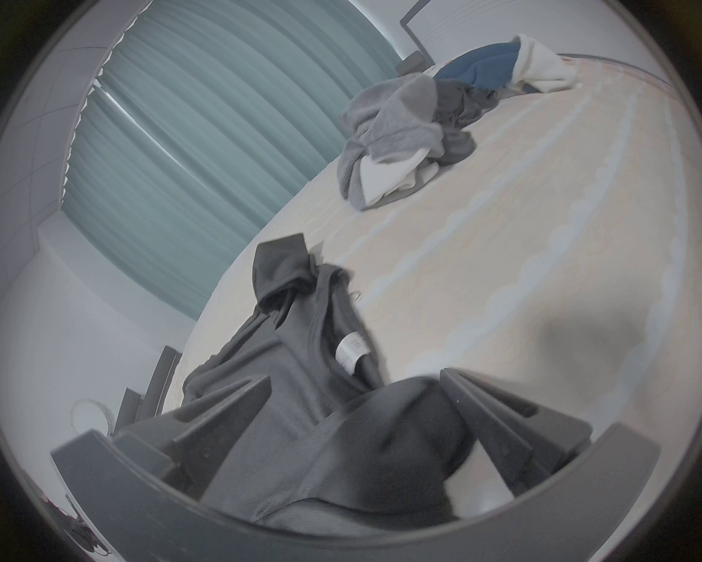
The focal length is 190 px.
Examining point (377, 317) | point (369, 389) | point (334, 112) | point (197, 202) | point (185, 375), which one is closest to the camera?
point (369, 389)

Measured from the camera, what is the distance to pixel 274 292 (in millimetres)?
191

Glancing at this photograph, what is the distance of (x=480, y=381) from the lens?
0.242 ft

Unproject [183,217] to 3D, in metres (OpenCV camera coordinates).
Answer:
(-1.448, -0.551, 1.255)

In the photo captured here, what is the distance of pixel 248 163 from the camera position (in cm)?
114.4

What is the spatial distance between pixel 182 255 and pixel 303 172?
1424 mm

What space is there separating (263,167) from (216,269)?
1088 mm

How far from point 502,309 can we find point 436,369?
0.159ft

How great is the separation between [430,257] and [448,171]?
12.8 centimetres

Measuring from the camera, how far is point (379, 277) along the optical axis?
0.533 feet

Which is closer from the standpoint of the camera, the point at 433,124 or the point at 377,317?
the point at 377,317

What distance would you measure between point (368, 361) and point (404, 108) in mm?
245

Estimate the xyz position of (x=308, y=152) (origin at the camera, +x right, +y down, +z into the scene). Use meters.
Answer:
(-0.303, -0.919, 1.176)

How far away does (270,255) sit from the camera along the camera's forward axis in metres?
0.219

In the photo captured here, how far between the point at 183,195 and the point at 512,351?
1.951 metres

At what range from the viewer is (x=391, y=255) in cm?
16.8

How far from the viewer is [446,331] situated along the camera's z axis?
3.96 inches

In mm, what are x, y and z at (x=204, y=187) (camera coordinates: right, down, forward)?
(-1153, -734, 1164)

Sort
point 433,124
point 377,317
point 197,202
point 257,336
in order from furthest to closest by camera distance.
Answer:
point 197,202 → point 257,336 → point 433,124 → point 377,317

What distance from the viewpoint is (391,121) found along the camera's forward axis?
0.163m

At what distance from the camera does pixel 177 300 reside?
1.786m

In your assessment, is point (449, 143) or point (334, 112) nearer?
point (449, 143)

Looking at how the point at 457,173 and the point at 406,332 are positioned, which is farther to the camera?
the point at 457,173
